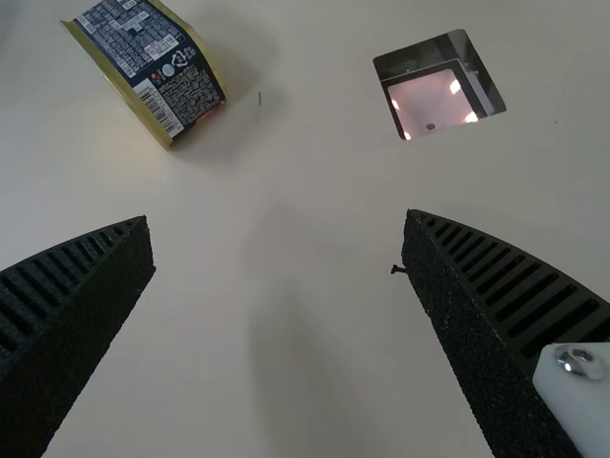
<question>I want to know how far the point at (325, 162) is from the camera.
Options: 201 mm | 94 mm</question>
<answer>201 mm</answer>
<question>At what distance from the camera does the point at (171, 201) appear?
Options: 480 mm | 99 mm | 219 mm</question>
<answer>219 mm</answer>
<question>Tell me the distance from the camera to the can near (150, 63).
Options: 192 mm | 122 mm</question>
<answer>192 mm</answer>
